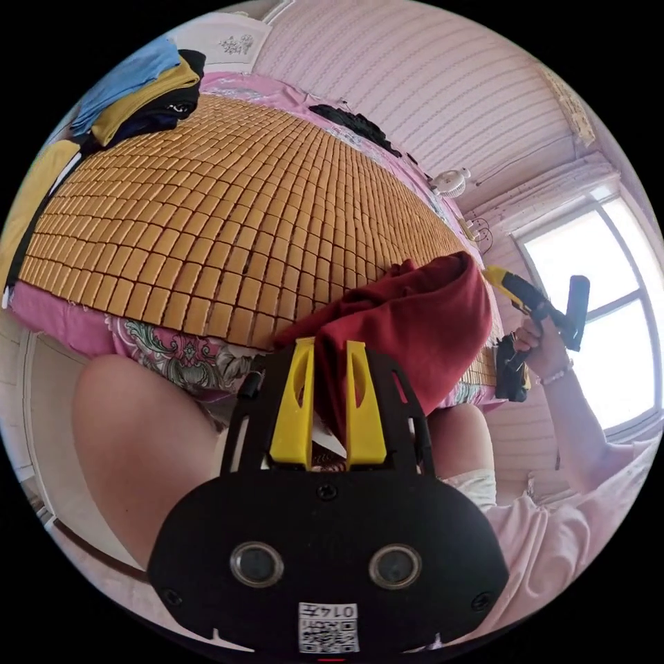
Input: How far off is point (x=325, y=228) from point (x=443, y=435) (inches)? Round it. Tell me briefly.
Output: Best guess: 22 inches.
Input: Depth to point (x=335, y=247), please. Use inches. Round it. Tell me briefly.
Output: 13 inches.
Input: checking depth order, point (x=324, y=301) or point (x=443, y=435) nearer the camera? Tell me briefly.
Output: Point (x=324, y=301) is nearer the lens.
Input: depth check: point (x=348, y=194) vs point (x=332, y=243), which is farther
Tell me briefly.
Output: Point (x=348, y=194), by depth.
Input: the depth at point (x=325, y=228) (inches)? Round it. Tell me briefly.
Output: It's roughly 13 inches from the lens.
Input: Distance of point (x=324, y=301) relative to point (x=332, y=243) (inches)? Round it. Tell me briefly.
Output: I'd say 5 inches.
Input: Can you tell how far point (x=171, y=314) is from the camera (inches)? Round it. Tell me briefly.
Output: I'd estimate 7 inches.
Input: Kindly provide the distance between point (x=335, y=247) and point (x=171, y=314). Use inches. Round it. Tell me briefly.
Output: About 11 inches, straight-line.
